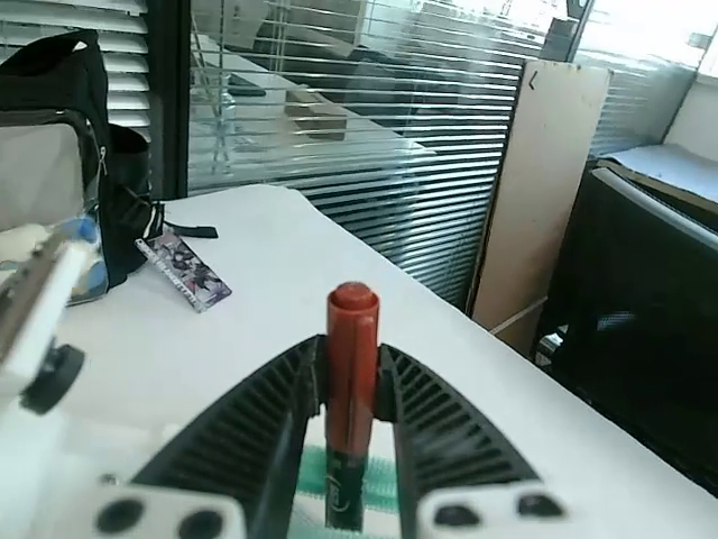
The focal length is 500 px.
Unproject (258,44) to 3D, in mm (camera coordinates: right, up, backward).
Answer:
(-155, 315, -709)

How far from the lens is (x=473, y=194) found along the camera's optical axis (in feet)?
4.047

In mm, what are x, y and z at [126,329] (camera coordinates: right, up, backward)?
(-224, -55, -466)

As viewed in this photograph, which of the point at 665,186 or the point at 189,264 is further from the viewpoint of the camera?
the point at 665,186

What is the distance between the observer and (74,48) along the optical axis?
443mm

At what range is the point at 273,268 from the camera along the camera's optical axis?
23.84 inches

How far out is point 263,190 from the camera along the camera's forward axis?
0.791 meters

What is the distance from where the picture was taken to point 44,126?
1.308 ft

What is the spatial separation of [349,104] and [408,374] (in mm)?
806

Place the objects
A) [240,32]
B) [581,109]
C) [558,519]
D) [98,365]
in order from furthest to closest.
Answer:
[581,109]
[240,32]
[98,365]
[558,519]

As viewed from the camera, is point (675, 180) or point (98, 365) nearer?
point (98, 365)

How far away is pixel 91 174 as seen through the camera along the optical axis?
0.441 m

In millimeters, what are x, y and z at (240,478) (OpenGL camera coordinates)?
(-22, -35, -85)

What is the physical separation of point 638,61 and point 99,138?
55.96 inches

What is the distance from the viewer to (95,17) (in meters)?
0.566

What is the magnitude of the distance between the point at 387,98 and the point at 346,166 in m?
0.142

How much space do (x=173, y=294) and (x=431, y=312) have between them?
0.944 ft

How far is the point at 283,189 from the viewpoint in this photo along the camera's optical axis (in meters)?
0.812

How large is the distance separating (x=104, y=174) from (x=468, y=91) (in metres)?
0.783

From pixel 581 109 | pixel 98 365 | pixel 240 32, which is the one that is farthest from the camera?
pixel 581 109

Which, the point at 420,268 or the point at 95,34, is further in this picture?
the point at 420,268

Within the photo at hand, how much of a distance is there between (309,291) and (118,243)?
20.2cm

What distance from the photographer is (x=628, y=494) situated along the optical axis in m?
0.431
